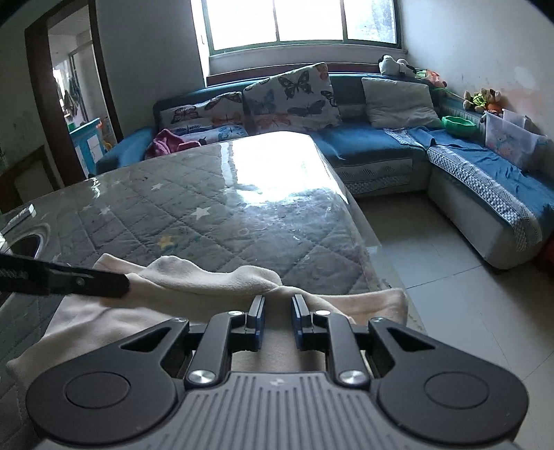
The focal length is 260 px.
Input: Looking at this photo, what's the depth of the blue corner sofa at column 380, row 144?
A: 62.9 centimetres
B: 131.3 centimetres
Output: B
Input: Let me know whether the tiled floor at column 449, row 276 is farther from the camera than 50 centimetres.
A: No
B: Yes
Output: B
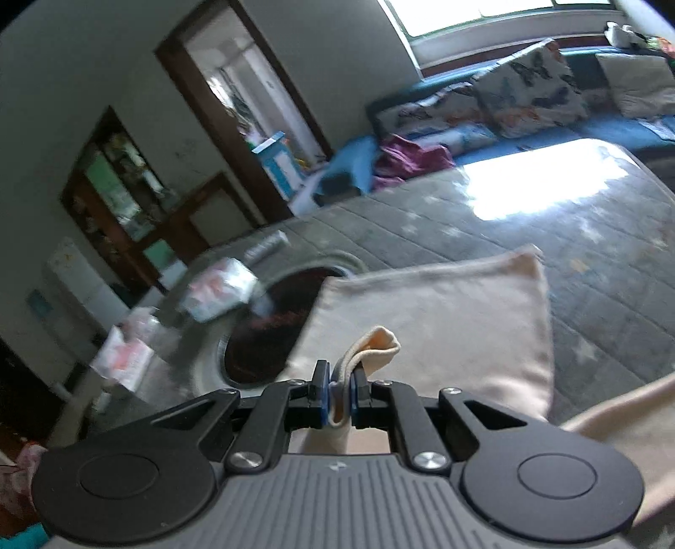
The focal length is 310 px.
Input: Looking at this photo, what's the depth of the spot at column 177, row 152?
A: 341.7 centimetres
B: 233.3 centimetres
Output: B
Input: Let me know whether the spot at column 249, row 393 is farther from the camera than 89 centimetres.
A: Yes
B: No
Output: B
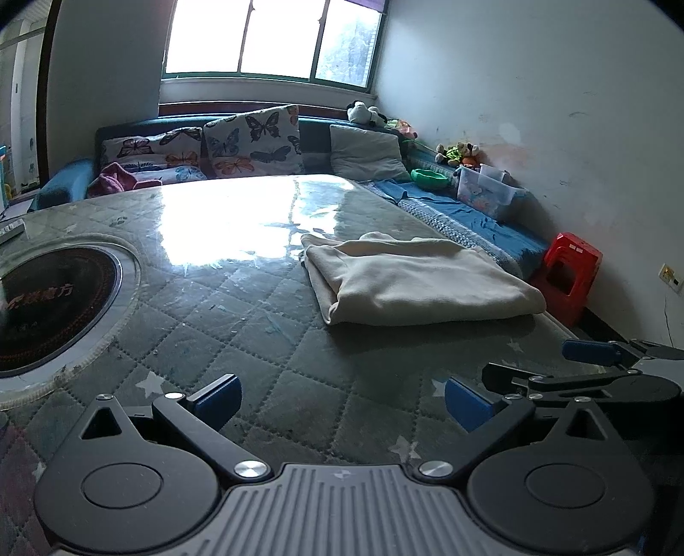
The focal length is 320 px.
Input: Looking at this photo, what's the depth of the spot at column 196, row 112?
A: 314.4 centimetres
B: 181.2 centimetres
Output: B
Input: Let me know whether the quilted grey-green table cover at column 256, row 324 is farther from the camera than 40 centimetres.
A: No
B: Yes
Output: A
